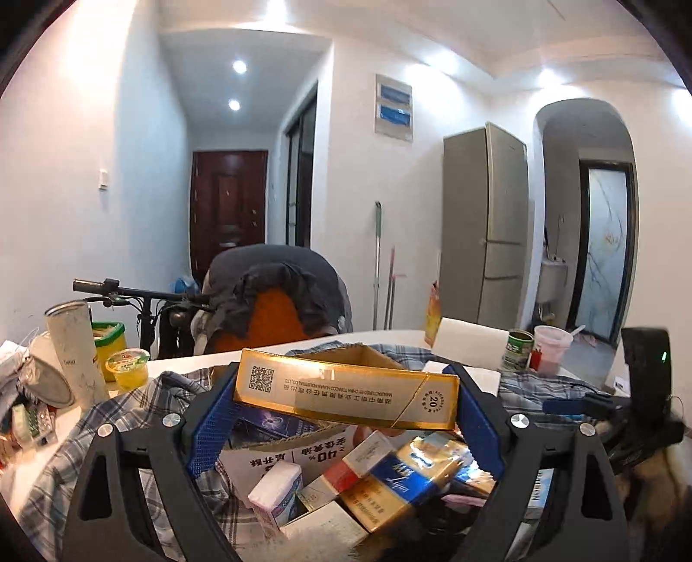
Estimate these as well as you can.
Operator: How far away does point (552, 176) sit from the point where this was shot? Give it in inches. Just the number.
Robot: 94.1
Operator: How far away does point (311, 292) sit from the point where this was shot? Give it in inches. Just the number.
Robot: 31.0
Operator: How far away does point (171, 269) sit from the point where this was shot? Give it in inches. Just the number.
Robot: 94.8
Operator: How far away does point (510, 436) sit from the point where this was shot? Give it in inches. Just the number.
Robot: 2.4
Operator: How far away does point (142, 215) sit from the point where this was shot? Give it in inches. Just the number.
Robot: 56.5
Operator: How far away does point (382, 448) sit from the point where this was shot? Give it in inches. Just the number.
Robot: 7.2
